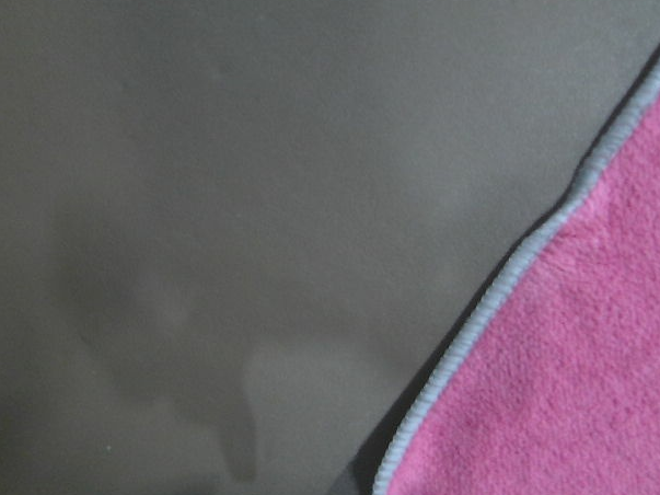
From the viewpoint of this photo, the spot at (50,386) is 0.168 metres away.
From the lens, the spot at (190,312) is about 0.165 metres away.
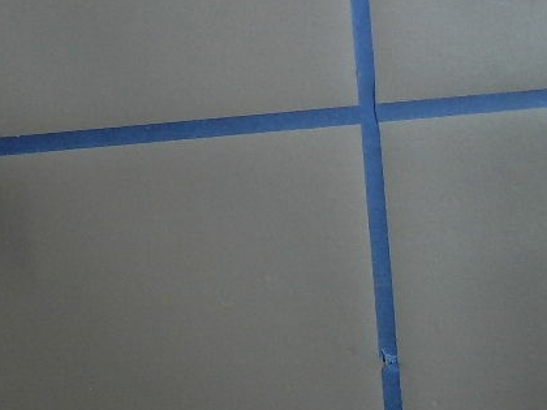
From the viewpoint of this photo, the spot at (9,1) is 0.327 metres away.
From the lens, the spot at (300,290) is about 0.324 metres away.
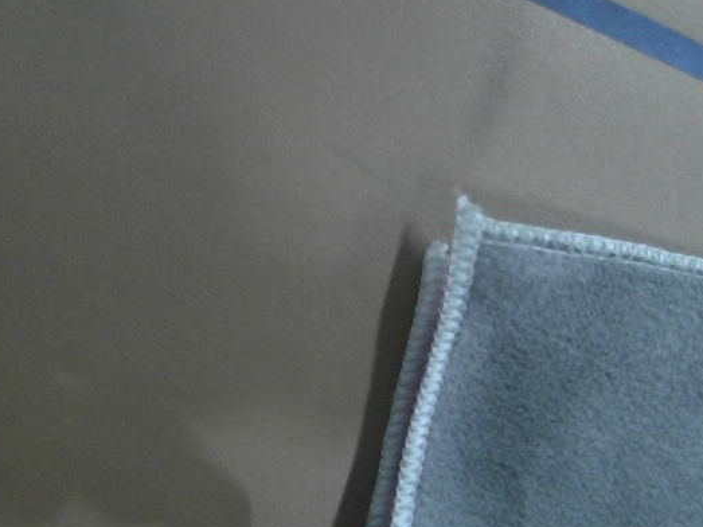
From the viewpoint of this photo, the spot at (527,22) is 0.170 metres away.
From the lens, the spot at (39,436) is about 0.154 metres away.
